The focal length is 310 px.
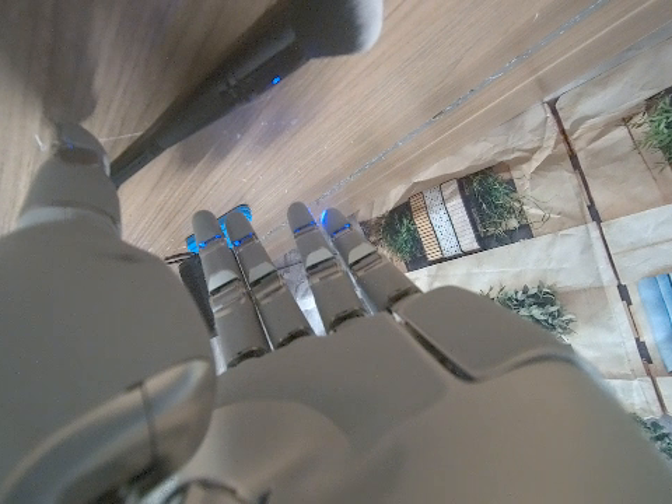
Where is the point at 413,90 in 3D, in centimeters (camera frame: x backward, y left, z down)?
(-24.4, -5.5, -11.0)

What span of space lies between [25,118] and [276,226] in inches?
14.23

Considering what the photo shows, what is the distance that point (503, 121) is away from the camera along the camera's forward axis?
0.53 metres

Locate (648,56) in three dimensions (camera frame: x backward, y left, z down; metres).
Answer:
(-0.458, -0.384, -0.223)

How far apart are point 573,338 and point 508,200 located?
0.21 metres

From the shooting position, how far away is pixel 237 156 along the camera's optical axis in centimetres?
20.2

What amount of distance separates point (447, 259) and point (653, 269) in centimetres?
25.1

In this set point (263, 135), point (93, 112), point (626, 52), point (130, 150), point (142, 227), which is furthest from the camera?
point (626, 52)

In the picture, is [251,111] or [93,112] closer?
[93,112]

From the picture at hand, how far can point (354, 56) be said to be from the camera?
0.17 meters

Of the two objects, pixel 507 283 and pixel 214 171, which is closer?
pixel 214 171

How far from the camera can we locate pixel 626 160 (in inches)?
18.72

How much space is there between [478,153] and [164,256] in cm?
51.3

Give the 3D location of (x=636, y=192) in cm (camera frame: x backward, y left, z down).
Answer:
(-47.2, -38.5, -7.1)

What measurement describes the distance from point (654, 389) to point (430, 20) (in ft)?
1.87

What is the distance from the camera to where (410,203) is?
2.085ft

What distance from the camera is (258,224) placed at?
0.40m

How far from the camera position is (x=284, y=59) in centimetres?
11.8

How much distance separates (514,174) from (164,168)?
53.2 centimetres

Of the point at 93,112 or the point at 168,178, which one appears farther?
the point at 168,178

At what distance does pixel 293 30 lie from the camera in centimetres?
11.1

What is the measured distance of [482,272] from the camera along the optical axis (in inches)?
22.95

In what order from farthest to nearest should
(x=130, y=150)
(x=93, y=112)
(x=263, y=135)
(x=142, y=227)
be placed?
(x=142, y=227)
(x=263, y=135)
(x=130, y=150)
(x=93, y=112)
